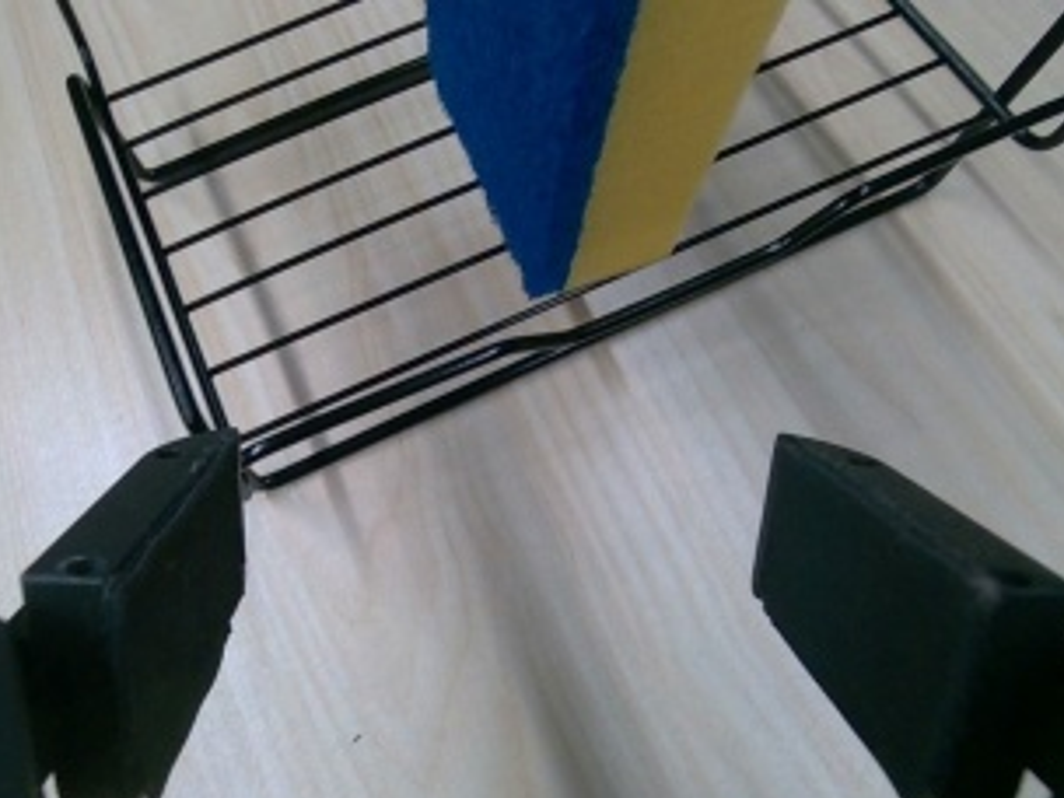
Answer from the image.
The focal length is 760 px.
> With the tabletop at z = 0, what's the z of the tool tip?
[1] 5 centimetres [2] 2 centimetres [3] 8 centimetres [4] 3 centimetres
[3] 8 centimetres
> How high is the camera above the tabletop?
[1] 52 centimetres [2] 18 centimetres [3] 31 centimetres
[2] 18 centimetres
